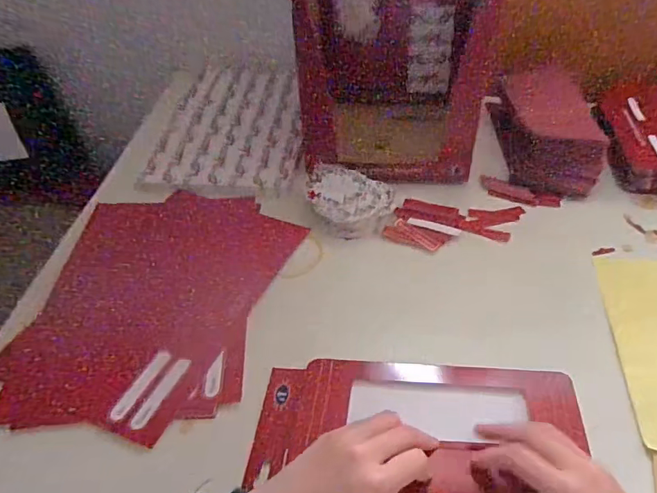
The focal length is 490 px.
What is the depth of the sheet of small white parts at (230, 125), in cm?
64.6
